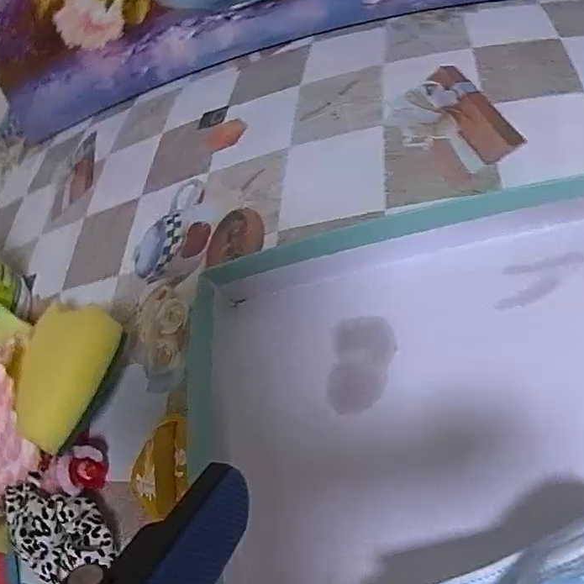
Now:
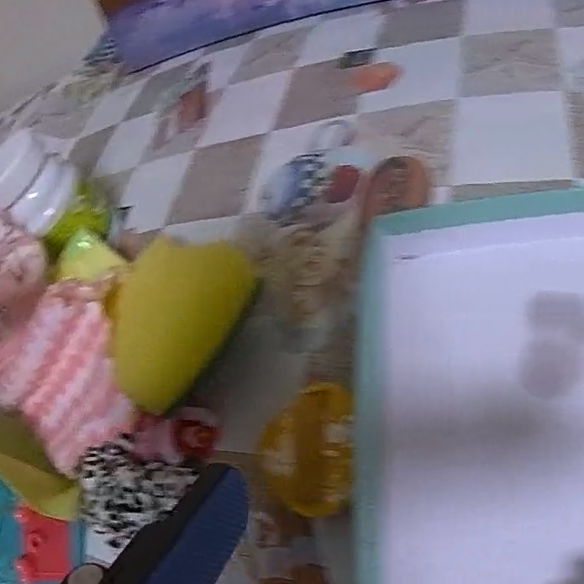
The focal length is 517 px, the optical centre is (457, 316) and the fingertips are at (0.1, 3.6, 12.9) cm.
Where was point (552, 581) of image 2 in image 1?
[364, 574]
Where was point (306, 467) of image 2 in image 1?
[164, 488]
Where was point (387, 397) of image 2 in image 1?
[220, 425]
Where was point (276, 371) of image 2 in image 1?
[144, 410]
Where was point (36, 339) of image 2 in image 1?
out of view
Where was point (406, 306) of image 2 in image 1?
[235, 344]
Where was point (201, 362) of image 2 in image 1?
[82, 408]
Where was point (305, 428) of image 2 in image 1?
[162, 456]
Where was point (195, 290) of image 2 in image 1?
[77, 347]
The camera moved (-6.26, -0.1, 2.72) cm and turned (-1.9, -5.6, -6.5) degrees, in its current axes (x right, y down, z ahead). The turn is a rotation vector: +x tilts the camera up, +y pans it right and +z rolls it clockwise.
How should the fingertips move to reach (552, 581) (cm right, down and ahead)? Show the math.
In image 1: (364, 574)
Lens distortion: too large to triangulate
Depth by eye ≈ 16.3 cm
Right of the camera ≈ 3.3 cm
Down from the camera ≈ 9.3 cm
Offset = (right, down, depth) − fingertips = (3.3, 9.3, 16.3) − (0.1, 3.6, 12.9) = (3.2, 5.7, 3.4) cm
Would the fingertips close on that exact spot? no
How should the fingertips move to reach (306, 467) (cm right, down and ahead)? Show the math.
In image 1: (164, 488)
Lens distortion: too large to triangulate
Depth by eye ≈ 18.2 cm
Right of the camera ≈ -5.7 cm
Down from the camera ≈ 5.7 cm
Offset = (right, down, depth) − fingertips = (-5.7, 5.7, 18.2) − (0.1, 3.6, 12.9) = (-5.8, 2.1, 5.3) cm
Would the fingertips close on that exact spot? no
